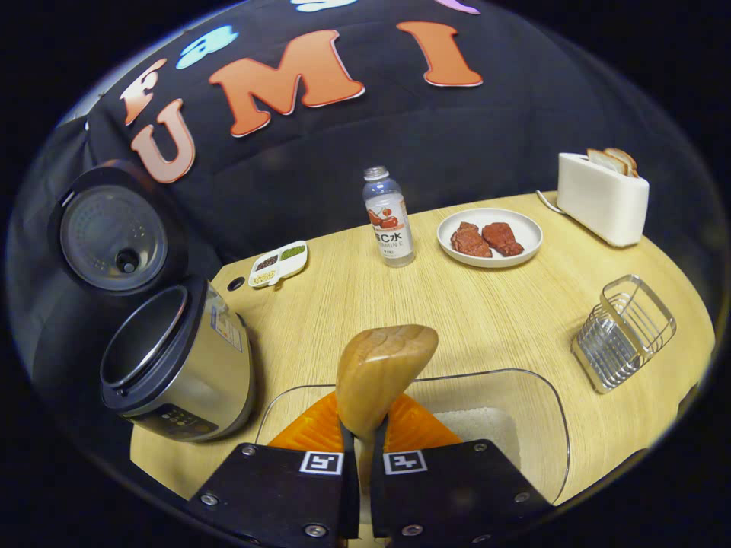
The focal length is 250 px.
Depth estimate for the point at (158, 343), please.
(a) 15 centimeters (b) 6 centimeters (c) 10 centimeters
a
Compare the point at (343, 396) with the point at (495, 256): which one is closer to the camera?
(a) the point at (343, 396) (b) the point at (495, 256)
a
quick q: the point at (231, 294) farther from cam than the point at (508, 274)?
(a) No (b) Yes
b
Estimate the camera's range to the point at (313, 270).
(a) 52 centimeters (b) 26 centimeters
a
I'm wondering how far the point at (313, 270) is from the point at (231, 294).
(a) 113 centimeters (b) 24 centimeters (c) 52 centimeters
b
From where this photo was taken, how far away is the point at (321, 111)?
(a) 82 centimeters (b) 46 centimeters (c) 147 centimeters (d) 26 centimeters
b
how far is it the point at (321, 111) to the point at (158, 343)
(a) 61 centimeters (b) 125 centimeters
a
